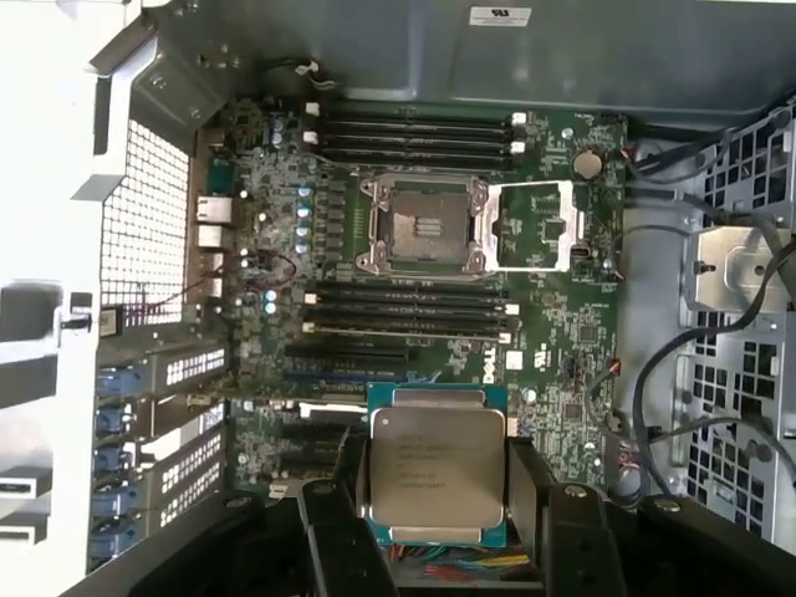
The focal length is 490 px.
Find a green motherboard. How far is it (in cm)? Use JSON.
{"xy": [421, 243], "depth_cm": 36.0}
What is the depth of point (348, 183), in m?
0.362
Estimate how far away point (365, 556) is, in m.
0.084
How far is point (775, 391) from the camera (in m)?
0.286
